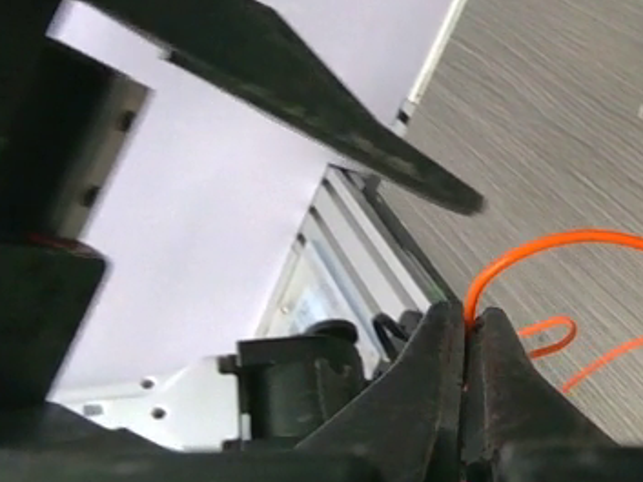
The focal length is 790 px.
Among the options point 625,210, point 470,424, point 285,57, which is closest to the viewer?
point 470,424

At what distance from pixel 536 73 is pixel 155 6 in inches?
15.48

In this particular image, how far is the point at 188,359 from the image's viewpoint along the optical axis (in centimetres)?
79.2

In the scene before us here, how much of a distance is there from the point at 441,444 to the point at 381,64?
2.073ft

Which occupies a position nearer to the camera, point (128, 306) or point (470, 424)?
point (470, 424)

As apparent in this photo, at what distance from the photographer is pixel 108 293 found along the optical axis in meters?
0.726

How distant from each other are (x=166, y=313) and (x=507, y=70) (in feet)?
1.304

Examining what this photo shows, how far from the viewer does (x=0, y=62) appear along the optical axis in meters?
0.149

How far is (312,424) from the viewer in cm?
39.7

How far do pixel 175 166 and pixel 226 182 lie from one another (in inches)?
1.81

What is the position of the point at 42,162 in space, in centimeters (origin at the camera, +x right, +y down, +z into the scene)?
(-6.2, -1.8, 19.5)

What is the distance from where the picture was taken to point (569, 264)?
43.1 centimetres

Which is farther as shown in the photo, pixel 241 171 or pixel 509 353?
pixel 241 171

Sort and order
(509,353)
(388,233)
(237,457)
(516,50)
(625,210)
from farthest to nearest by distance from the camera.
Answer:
(388,233)
(516,50)
(625,210)
(509,353)
(237,457)

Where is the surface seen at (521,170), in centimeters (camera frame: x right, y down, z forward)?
(12.7, -4.5, 48.5)

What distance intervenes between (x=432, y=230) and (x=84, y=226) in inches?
15.20

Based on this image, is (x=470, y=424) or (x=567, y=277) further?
(x=567, y=277)

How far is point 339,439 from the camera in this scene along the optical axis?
8.3 cm

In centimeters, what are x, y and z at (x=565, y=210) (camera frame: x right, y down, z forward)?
(14.2, -1.8, 44.1)

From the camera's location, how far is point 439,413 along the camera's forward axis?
91mm

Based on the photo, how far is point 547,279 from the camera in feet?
1.461

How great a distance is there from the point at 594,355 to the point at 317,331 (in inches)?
5.96

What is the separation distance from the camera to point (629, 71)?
415mm
